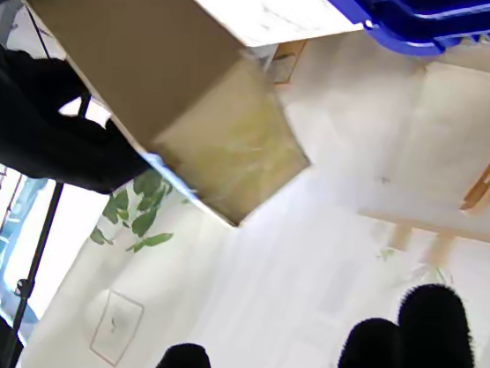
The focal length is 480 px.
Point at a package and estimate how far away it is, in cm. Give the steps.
Position in the image: (173, 74)
Edges: (103, 102), (208, 14)
Size in the image = √((208 - 103)² + (102 - 14)²) = 137 px
Real size ≈ 4.3 cm
Depth = focal length × real size / size in the image = 480 × 4.3 / 137 = 15.1 cm
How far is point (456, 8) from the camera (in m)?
0.280
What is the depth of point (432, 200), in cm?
69.3
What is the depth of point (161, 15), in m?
0.157
